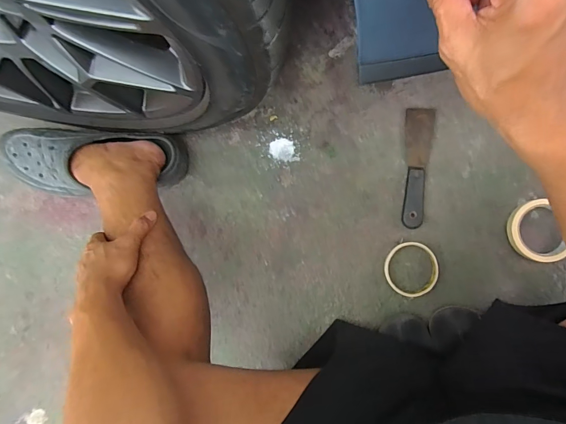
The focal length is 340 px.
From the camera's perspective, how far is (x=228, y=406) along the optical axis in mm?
379

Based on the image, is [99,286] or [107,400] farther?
[99,286]

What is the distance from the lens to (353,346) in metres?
0.480

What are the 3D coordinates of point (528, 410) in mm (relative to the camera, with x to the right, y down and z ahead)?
(263, 213, 339)

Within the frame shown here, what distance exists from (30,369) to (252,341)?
0.406 metres

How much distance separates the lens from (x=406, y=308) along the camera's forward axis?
0.535 meters

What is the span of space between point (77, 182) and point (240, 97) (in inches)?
12.72

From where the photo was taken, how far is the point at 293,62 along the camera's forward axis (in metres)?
0.599

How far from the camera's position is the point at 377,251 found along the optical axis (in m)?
0.552

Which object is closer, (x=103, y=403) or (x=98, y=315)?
(x=103, y=403)

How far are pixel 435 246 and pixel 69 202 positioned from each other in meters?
0.651

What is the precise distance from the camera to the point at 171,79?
40.9cm

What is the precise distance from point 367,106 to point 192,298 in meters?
0.407

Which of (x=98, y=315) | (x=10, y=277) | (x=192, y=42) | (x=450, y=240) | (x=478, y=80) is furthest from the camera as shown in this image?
(x=10, y=277)

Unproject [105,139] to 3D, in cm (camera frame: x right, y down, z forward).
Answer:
(-27.8, -11.5, 57.4)

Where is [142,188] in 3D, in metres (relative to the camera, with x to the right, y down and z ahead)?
(-0.210, -0.036, 0.541)

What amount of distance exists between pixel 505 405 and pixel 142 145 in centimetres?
61.2

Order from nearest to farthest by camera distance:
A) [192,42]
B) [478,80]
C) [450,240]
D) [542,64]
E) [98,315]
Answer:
[542,64] → [478,80] → [192,42] → [98,315] → [450,240]

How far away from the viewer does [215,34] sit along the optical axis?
276 millimetres

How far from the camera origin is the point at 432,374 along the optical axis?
1.365 feet

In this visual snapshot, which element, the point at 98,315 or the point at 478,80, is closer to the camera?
the point at 478,80

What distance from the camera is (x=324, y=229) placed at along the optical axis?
0.569 meters

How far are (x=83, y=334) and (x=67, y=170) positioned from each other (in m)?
0.295
